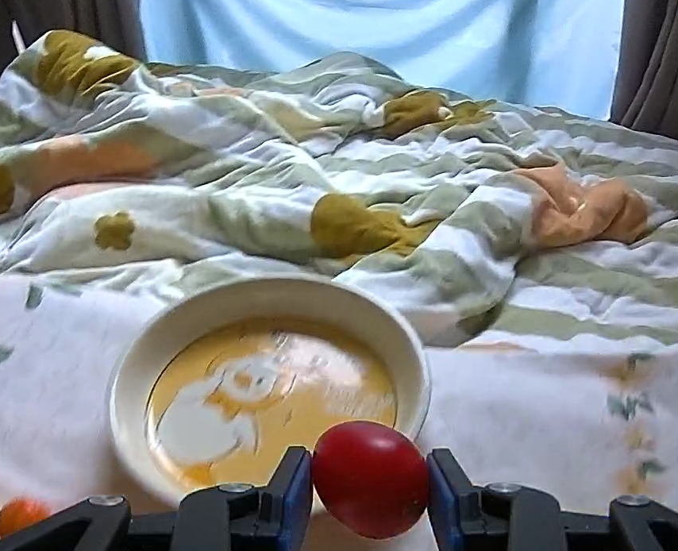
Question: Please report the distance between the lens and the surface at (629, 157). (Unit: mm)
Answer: 1036 mm

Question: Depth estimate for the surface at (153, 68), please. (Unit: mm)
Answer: 1400 mm

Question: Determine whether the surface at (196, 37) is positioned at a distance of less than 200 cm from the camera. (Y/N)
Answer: Y

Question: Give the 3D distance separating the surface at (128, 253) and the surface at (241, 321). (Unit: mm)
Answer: 460 mm

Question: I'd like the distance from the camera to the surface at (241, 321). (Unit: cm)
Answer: 42.3 cm

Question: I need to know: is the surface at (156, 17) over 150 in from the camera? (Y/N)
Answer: N

